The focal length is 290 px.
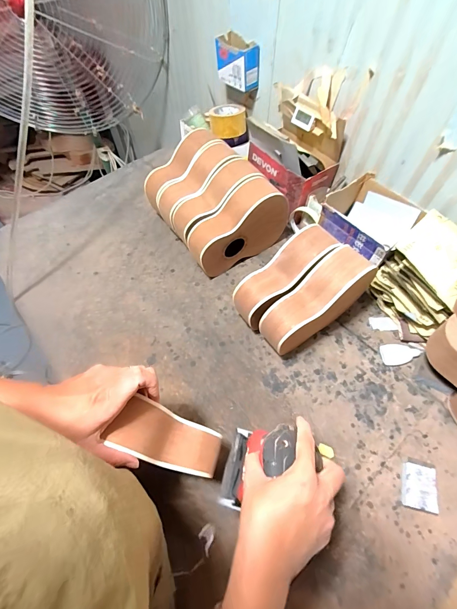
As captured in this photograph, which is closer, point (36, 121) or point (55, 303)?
point (55, 303)

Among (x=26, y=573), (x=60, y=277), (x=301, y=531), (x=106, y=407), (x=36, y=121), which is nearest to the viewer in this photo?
(x=26, y=573)

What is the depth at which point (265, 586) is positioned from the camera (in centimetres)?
25.4

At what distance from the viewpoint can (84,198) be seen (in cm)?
84.5

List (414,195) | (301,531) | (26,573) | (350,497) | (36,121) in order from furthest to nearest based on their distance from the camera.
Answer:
(36,121) → (414,195) → (350,497) → (301,531) → (26,573)

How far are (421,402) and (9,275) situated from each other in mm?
956

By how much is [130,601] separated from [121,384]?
18.4 cm

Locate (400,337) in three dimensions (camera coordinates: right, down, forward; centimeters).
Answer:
(36.3, 7.0, 61.5)

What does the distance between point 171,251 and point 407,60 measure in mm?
593

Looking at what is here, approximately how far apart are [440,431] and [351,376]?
0.175 m

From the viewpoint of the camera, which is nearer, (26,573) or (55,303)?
(26,573)

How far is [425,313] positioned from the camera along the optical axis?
1.864ft

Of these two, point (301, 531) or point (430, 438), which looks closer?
point (301, 531)

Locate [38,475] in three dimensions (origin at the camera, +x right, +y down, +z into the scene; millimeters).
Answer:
(-125, 113, 191)

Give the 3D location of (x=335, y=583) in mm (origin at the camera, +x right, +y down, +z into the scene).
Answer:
(158, 412, 429)

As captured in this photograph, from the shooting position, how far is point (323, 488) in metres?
0.301

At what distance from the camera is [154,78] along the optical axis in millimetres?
1032

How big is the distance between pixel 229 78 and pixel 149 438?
0.873 meters

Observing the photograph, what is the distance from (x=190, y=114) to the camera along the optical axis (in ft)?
2.862

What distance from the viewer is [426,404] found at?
552 millimetres

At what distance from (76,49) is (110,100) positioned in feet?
0.496

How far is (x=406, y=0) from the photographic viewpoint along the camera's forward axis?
1.513 feet

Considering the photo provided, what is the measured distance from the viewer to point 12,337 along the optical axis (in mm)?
1571
